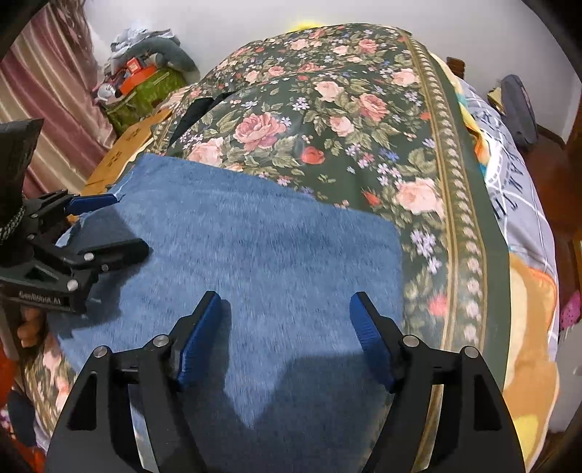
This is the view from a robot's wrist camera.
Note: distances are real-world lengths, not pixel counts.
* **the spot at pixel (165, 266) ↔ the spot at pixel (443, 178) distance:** 11 inches.
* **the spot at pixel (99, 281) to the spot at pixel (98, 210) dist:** 3 inches.
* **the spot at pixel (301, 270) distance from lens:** 5 inches.
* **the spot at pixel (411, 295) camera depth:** 6 inches.
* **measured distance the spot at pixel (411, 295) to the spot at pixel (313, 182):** 6 inches.
